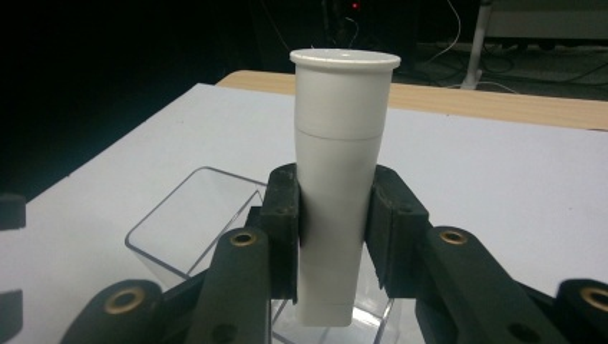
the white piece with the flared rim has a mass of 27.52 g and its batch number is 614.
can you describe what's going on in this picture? a black gripper is holding a white tube-like piece upright, with a flared rim at the top. behind and below it there's clear plastic on a white surface with a wooden edge. the background is mostly dark, with some cables at the upper right.
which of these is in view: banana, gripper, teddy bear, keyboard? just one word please gripper
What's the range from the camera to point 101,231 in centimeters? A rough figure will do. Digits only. 31
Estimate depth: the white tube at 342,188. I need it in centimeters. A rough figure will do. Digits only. 9
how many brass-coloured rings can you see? there are four brass-coloured rings.
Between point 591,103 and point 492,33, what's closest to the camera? point 591,103
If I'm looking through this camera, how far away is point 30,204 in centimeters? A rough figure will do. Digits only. 36
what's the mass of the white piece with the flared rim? its mass is 27.52 g.
